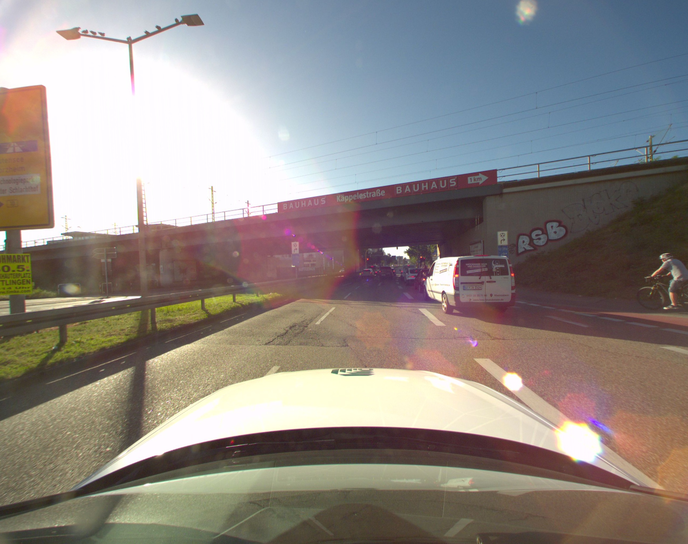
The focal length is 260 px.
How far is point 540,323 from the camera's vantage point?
6.38m

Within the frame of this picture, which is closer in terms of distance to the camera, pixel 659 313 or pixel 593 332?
pixel 593 332

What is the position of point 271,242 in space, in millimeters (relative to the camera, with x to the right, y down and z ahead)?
(-9831, -3513, 32540)

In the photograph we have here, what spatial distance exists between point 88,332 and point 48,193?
312 centimetres

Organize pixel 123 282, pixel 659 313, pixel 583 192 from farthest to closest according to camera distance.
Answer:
pixel 123 282, pixel 583 192, pixel 659 313

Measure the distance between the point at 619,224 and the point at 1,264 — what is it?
82.3 metres

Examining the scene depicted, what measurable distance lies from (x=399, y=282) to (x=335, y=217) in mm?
8494

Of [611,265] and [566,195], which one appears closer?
[611,265]

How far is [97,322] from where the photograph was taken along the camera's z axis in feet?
22.1

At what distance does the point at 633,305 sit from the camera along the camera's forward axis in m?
8.09

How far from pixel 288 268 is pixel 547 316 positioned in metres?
62.1

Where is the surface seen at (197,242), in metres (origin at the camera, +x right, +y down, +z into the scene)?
(-17.98, -3.25, 30.48)

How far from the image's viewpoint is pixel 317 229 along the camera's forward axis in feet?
81.6

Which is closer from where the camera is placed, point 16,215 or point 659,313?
point 16,215

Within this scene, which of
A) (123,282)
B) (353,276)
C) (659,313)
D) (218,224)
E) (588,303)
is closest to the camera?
(659,313)

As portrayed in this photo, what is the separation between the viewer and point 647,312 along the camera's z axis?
23.3 ft

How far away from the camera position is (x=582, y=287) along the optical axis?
11.1 meters

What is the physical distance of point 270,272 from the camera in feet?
183

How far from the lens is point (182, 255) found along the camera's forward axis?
34.0 meters

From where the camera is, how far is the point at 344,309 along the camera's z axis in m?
8.95

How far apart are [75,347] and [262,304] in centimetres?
642

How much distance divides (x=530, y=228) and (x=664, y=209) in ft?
18.5

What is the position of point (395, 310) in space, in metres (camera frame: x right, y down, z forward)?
(1.57, 1.33, 8.64)
